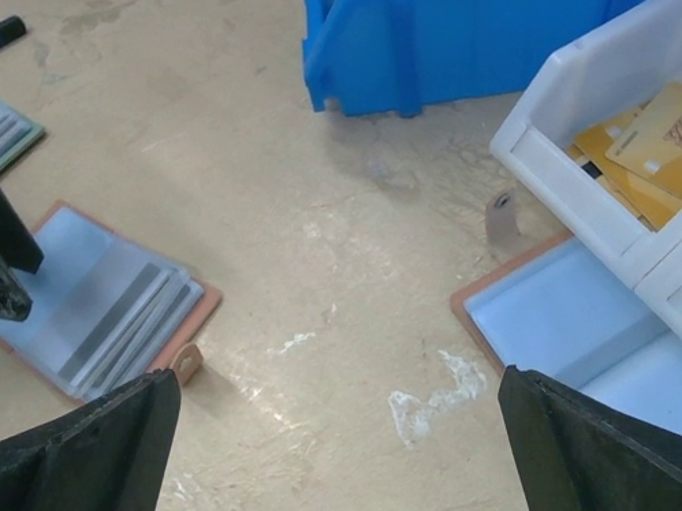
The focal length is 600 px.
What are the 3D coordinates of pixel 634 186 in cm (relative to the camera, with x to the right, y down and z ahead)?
(17.9, -4.2, 35.7)

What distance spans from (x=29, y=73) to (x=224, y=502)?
1.366 ft

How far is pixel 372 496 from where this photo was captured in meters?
0.309

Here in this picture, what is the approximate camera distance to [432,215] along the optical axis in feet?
1.267

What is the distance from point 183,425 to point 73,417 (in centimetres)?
24.9

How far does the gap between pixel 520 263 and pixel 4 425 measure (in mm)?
328

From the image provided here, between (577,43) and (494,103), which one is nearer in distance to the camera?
(577,43)

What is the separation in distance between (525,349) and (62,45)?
478 millimetres

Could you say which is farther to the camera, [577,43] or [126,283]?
[126,283]

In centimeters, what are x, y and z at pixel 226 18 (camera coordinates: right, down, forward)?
(-10.0, -20.7, 51.7)

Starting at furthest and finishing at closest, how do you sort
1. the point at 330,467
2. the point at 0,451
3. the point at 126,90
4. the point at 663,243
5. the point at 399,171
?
the point at 126,90
the point at 399,171
the point at 330,467
the point at 663,243
the point at 0,451

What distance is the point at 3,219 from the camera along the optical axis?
36.2 centimetres

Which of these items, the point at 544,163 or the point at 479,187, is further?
the point at 479,187

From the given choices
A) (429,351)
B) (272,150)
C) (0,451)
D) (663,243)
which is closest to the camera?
(0,451)

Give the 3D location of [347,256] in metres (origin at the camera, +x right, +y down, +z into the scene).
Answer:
(0.005, 0.000, 0.382)

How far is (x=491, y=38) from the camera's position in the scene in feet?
1.235

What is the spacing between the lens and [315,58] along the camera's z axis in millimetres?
372

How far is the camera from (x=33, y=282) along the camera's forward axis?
0.398 m

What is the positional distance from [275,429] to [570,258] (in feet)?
0.639

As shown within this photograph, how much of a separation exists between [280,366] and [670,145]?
27.8 centimetres

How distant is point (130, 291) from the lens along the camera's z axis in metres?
0.371

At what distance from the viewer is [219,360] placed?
36.1 centimetres

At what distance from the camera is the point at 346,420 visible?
33.1 cm
